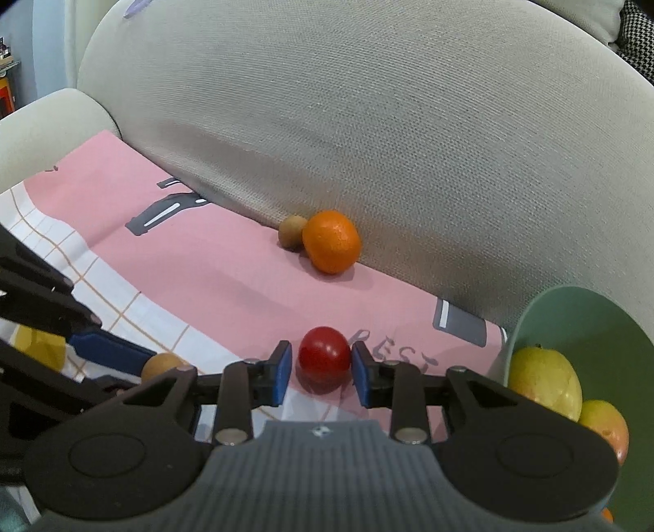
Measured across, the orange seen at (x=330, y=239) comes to 39 millimeters.
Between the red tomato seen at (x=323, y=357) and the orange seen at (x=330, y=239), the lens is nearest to the red tomato.
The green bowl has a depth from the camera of 158 millimeters.
